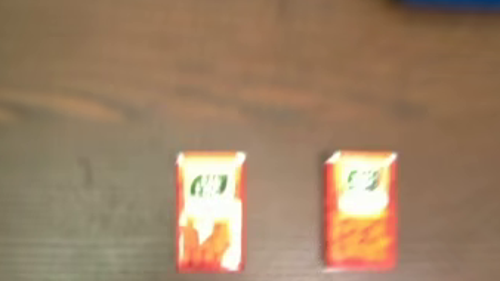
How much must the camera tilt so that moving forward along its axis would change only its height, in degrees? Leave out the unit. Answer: 14
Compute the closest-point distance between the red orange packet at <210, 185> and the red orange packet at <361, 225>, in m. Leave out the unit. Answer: 0.045
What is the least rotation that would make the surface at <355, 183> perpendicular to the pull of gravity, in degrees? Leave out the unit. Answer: 1
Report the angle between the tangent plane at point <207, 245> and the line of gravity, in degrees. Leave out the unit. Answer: 77
